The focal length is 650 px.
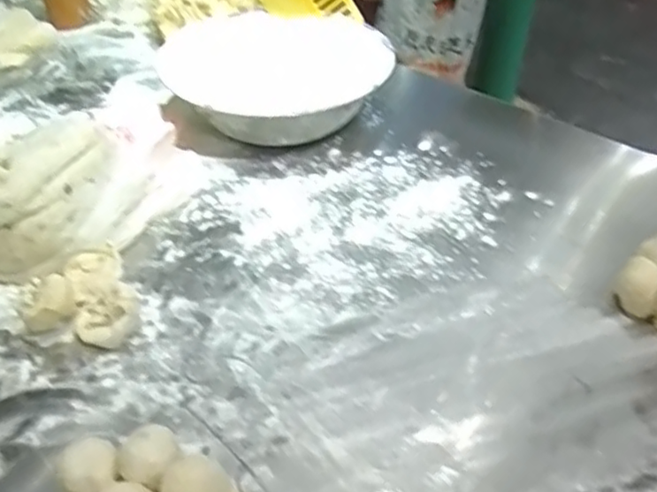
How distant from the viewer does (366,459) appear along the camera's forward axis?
1.568ft

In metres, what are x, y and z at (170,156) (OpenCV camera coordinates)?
(-0.182, -0.103, 0.744)

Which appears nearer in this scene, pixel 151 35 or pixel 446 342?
pixel 446 342

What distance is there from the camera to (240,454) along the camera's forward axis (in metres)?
0.480

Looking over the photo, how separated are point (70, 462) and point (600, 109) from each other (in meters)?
2.299

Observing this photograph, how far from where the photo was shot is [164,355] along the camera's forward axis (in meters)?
0.550

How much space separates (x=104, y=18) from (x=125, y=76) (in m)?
0.200

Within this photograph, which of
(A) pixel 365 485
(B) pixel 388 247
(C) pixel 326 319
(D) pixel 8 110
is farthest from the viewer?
(D) pixel 8 110

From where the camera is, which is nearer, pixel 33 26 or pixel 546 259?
pixel 546 259

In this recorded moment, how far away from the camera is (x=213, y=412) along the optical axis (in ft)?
1.665

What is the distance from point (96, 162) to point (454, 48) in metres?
1.475

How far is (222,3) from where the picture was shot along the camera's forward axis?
0.947m

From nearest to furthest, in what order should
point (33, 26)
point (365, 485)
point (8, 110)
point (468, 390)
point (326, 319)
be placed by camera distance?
point (365, 485)
point (468, 390)
point (326, 319)
point (8, 110)
point (33, 26)

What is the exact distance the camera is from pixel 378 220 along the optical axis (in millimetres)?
687

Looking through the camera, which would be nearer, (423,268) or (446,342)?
(446,342)

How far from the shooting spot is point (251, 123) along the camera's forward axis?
0.744 meters

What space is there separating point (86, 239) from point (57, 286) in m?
0.065

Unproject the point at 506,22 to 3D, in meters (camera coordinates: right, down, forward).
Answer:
(0.587, -0.738, 2.153)

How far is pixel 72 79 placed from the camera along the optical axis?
3.036ft

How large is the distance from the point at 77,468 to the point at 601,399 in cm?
39.6

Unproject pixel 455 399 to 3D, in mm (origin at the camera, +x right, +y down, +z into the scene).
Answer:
(101, 122, 515)

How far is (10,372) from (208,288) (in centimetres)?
18.1

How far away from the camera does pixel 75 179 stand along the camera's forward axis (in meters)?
0.612
